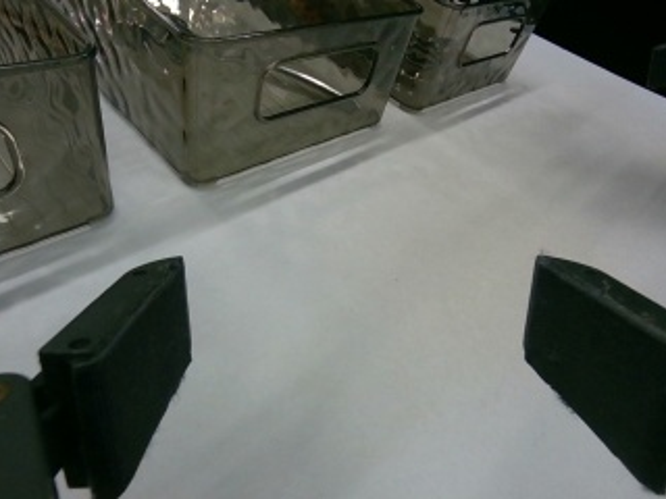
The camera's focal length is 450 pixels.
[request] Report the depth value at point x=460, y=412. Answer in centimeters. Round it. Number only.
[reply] 18
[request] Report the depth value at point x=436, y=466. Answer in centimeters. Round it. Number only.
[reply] 16
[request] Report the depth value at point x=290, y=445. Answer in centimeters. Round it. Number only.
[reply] 15
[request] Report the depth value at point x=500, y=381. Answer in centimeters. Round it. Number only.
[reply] 19
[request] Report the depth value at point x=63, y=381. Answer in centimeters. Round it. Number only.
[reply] 6
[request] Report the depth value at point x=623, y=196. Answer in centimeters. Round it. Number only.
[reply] 32
